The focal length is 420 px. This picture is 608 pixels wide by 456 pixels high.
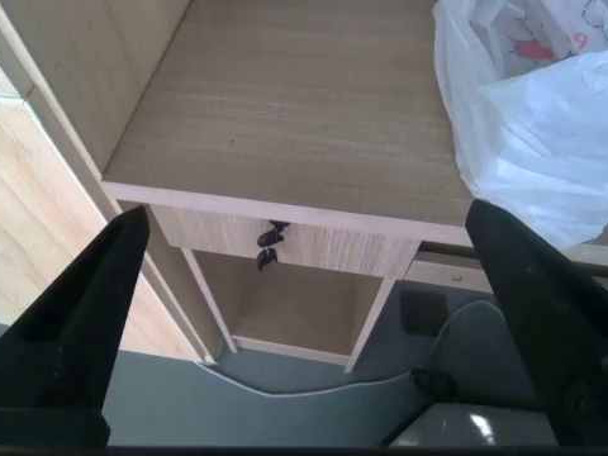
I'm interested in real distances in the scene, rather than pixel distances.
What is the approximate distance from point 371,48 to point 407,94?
0.086m

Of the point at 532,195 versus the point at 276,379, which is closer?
the point at 532,195

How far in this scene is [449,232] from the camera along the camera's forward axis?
380 mm

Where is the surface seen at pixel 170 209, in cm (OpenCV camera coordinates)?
(-14.6, -2.0, 43.8)

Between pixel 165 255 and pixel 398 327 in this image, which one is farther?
pixel 398 327

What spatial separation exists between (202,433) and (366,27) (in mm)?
854

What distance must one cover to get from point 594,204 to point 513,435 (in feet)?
2.545

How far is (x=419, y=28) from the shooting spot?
529 millimetres

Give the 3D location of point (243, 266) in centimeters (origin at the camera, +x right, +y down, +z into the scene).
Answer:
(-13.6, 8.7, 91.1)

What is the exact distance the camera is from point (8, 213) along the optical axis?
431mm

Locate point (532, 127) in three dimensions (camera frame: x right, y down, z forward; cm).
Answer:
(15.7, -7.0, 30.2)

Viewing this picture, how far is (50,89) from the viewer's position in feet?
0.993

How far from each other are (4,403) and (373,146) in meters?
0.389

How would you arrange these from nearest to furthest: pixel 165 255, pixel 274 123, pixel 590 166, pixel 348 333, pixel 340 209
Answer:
pixel 590 166 → pixel 340 209 → pixel 274 123 → pixel 165 255 → pixel 348 333

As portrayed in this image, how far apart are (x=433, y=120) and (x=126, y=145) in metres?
0.315

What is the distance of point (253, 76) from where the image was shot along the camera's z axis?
461 mm

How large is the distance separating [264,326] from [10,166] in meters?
0.652

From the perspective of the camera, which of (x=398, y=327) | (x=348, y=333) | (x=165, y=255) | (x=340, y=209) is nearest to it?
(x=340, y=209)

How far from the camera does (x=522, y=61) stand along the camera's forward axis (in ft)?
1.574

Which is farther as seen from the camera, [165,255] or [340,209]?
[165,255]

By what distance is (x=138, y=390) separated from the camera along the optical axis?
36.70 inches

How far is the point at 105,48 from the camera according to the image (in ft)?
1.208

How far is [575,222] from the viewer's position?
0.345 m
